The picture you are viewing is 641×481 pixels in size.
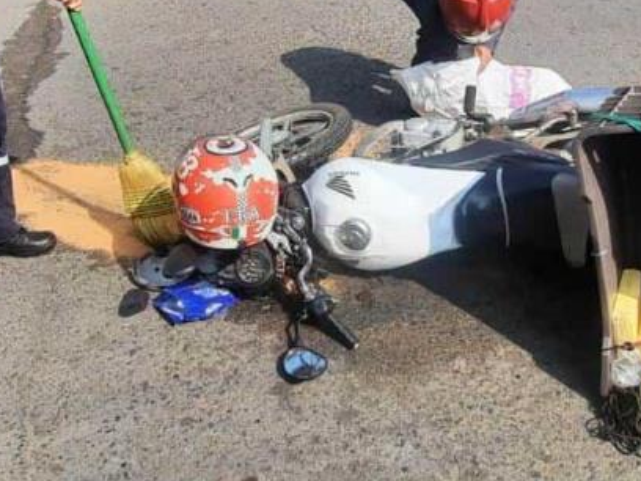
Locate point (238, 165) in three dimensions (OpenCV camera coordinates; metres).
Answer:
(-0.28, -0.26, 2.97)

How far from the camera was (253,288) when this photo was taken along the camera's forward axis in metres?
3.17

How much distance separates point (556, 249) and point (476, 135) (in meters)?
0.69

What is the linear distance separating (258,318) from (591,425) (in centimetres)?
124

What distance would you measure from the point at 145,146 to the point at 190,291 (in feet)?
4.85

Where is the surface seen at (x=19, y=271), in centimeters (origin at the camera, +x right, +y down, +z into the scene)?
(-119, 12, 351)

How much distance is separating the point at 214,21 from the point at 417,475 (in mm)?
4582

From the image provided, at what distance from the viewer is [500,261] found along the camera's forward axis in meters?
3.55

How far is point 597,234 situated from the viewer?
2.60m

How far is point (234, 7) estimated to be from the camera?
22.0 feet

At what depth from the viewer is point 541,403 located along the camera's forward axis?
9.22 feet

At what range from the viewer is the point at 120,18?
6.39 meters

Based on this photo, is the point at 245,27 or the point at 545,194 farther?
the point at 245,27

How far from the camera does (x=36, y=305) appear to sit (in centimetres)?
330

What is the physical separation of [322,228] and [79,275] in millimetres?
1011

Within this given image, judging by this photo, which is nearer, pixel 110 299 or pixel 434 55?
pixel 110 299

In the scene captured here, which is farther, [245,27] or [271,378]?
[245,27]

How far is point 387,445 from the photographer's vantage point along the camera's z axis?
2.66 meters

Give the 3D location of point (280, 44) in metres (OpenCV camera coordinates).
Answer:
(-0.28, -1.36, 5.90)

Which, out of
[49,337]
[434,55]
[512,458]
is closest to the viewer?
[512,458]

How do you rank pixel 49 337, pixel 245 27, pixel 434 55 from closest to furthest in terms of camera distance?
pixel 49 337 → pixel 434 55 → pixel 245 27

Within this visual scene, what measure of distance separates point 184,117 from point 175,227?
1496 mm

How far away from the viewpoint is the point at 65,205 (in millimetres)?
3963
